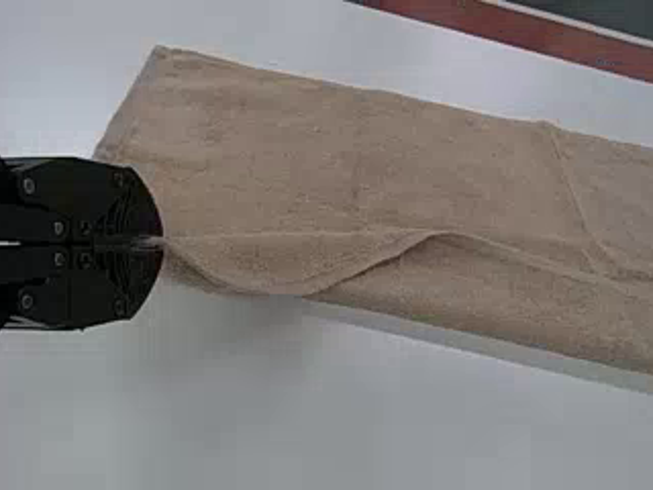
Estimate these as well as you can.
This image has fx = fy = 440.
front-most of the towel at (368, 174), the spot at (443, 88):
towel at (368, 174)
distance from camera to the spot at (519, 107) (centimeters):
47.6
depth to the spot at (327, 323) (centimeters):
27.8
